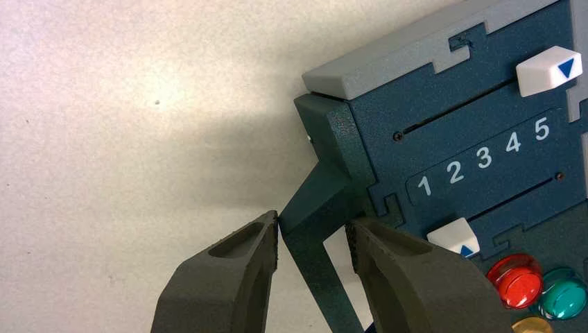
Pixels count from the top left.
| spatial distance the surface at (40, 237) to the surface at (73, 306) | 6 cm |
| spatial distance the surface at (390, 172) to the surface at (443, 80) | 4 cm |
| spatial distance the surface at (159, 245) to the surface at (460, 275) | 19 cm |
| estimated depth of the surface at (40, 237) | 19 cm |
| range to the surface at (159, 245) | 21 cm |
